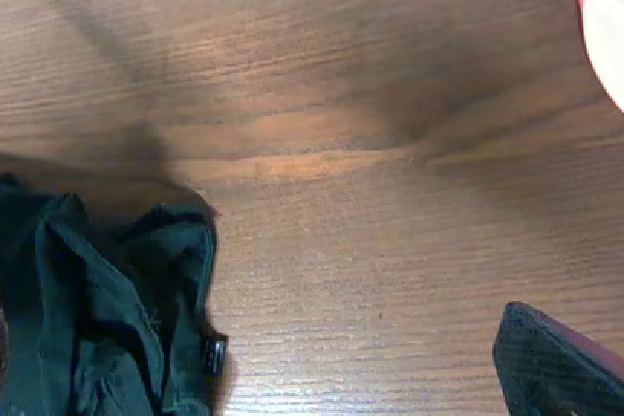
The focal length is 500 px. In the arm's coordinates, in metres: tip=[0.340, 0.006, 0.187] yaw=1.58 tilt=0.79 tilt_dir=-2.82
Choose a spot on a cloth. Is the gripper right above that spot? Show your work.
Cloth: at (104, 285)
Going straight down, the gripper lands at: (358, 326)
Offset right in the image: about -0.130 m
Offset up in the image: about 0.021 m
Image right, in the arm's axes = (cos(yaw), sin(yaw)) = (cos(1.58), sin(1.58)) = (-0.009, 1.000)
Image up, in the arm's axes = (-sin(yaw), cos(yaw)) = (-1.000, -0.009)
Move = offset right * image right + offset up * image up = -0.130 * (-0.009, 1.000) + 0.021 * (-1.000, -0.009) = (-0.020, -0.130) m
New position = tip + move = (0.340, 0.006) + (-0.020, -0.130) = (0.320, -0.124) m
Length of the move = sqrt((-0.020)^2 + (-0.130)^2) = 0.132 m
Lined up (within 0.02 m)? 0.132 >= 0.02, so no
